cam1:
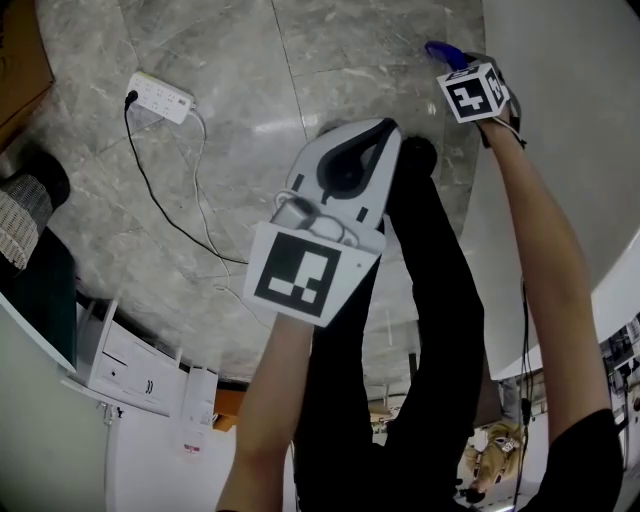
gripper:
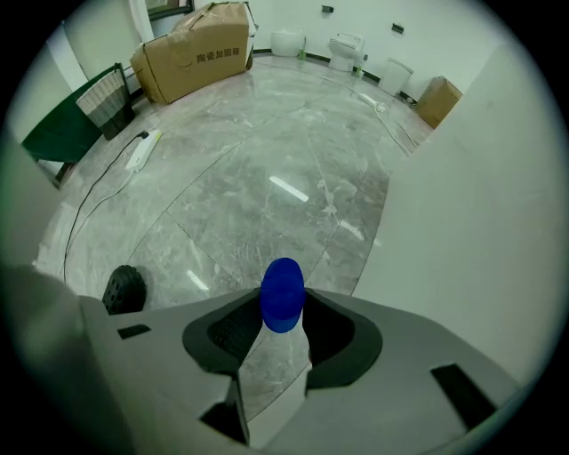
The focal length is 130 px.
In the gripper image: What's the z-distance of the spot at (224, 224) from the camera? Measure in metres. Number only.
0.304
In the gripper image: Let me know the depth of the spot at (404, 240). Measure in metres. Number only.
0.333
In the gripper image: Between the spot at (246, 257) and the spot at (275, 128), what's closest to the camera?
spot at (246, 257)
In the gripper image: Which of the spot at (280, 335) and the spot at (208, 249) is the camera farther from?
spot at (208, 249)
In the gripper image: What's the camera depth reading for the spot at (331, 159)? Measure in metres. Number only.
0.406
